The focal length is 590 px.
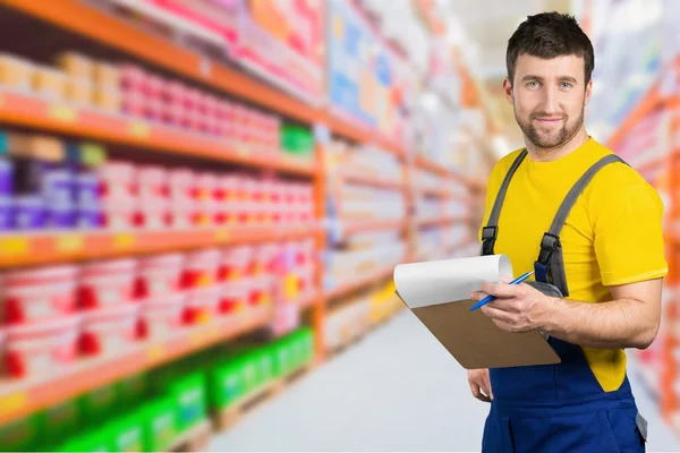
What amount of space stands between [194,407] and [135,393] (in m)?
0.30

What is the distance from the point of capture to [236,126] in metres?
2.92

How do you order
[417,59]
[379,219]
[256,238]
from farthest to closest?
[417,59] > [379,219] > [256,238]

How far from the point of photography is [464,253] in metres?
11.6

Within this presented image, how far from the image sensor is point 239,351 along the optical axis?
333 cm

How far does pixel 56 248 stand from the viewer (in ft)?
5.86

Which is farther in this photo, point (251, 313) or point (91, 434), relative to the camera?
point (251, 313)

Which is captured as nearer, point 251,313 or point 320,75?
point 251,313

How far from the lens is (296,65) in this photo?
3.33 metres

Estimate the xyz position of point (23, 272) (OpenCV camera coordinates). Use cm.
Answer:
(-96, 14, 178)

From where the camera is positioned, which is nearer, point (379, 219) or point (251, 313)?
point (251, 313)

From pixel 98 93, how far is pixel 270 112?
1.87 metres

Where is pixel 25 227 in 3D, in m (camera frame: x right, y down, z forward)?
(-0.95, 0.00, 1.77)

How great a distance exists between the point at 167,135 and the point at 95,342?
83 centimetres

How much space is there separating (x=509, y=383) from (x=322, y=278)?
9.58ft

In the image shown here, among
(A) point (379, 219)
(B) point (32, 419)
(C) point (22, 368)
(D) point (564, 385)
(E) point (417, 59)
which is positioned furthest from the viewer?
(E) point (417, 59)

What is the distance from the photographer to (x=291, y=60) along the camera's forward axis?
326cm

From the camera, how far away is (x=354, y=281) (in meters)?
4.55

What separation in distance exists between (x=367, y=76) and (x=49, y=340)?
3.60m

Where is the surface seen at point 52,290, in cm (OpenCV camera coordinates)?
(-90, 20, 184)

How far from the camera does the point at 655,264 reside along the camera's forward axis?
2.79 feet

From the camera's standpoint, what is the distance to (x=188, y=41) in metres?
2.67

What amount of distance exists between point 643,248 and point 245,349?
281 cm
